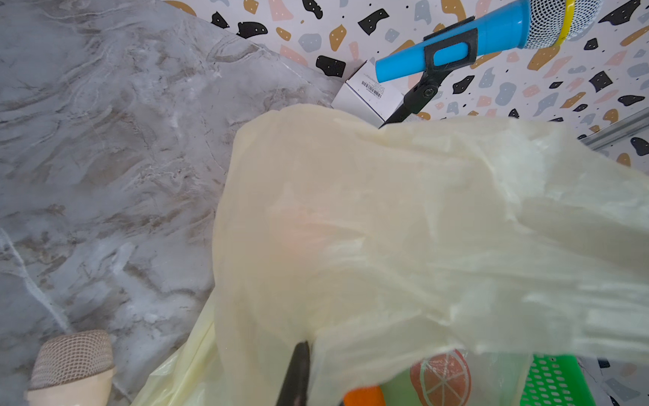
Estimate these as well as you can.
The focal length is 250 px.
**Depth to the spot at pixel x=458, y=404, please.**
About 20.7 centimeters

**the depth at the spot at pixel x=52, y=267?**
About 21.3 centimeters

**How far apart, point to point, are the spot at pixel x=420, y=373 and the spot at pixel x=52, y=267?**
About 34.3 centimeters

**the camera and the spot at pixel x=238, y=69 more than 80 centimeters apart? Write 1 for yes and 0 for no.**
0

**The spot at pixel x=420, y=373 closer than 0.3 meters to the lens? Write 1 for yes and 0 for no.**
1

